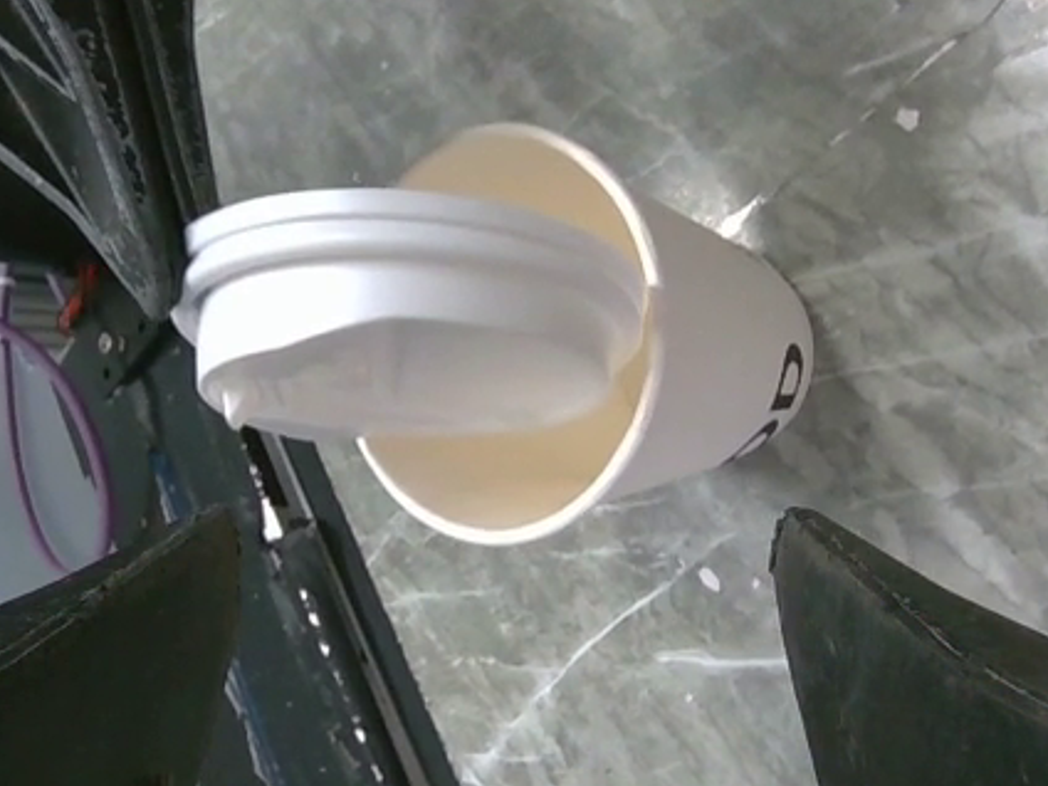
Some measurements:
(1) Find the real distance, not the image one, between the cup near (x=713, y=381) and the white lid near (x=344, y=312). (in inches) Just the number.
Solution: 3.5
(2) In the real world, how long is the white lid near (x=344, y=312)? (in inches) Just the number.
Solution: 3.2
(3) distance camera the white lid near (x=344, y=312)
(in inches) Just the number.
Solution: 5.9
